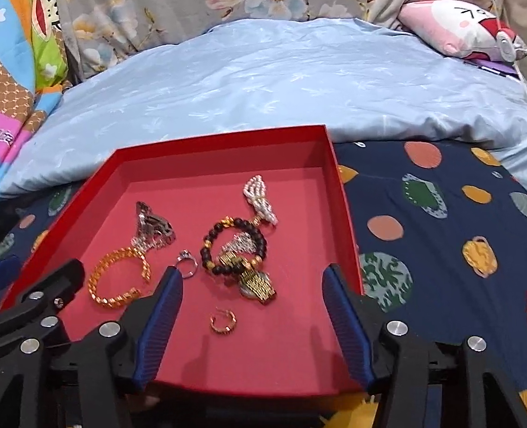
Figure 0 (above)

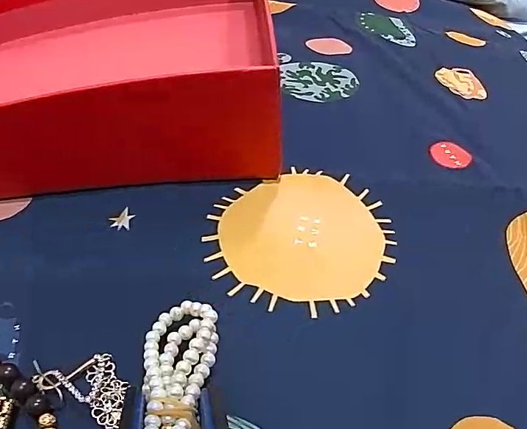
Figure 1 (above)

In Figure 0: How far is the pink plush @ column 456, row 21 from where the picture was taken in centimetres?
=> Approximately 56.6 centimeters
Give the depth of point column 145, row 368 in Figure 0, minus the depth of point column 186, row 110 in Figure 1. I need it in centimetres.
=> -9.6 centimeters
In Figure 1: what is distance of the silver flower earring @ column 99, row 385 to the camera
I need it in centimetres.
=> Approximately 12.6 centimeters
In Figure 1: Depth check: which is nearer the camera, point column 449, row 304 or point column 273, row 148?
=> Point column 449, row 304
